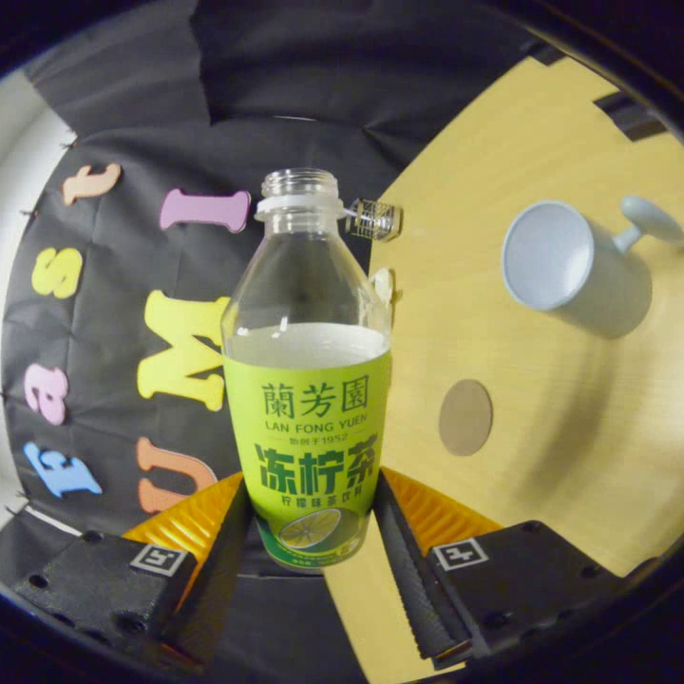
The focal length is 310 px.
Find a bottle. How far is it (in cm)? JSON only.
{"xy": [307, 314], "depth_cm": 9.1}
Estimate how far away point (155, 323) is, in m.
0.729
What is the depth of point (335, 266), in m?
0.096
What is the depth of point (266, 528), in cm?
11.7
